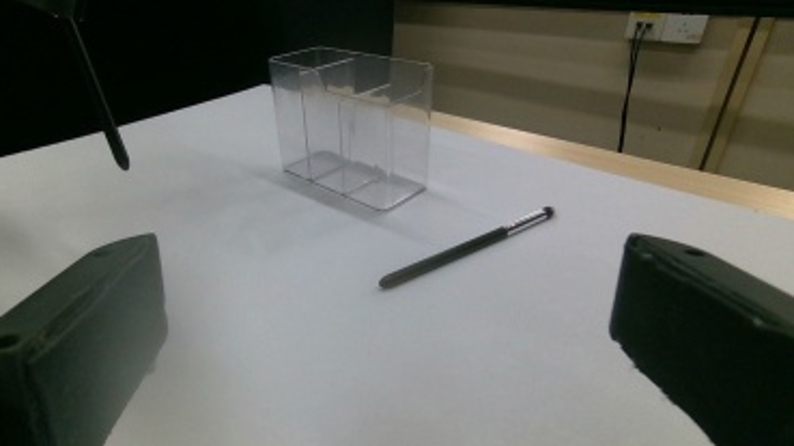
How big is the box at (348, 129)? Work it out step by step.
True span ≈ 12.0 cm
Opposite edges: (346, 195), (351, 53)
Span in the image = √((351 − 346)² + (195 − 53)²) = 142 px
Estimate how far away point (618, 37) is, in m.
1.261
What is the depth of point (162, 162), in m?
0.464
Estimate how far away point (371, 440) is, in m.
0.196
